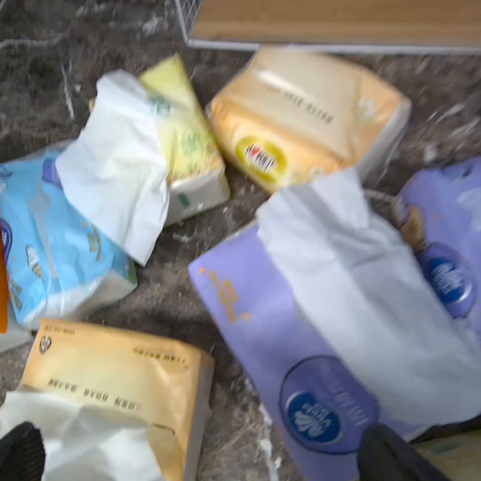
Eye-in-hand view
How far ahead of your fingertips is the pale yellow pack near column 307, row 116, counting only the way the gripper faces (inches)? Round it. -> ~7in
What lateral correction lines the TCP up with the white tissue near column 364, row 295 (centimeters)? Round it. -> 8cm right
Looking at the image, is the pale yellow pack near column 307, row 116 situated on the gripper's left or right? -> right
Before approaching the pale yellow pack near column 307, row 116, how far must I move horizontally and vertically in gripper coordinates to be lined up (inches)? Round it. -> 3in right / 3in up
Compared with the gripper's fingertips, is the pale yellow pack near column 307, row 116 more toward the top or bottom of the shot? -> top
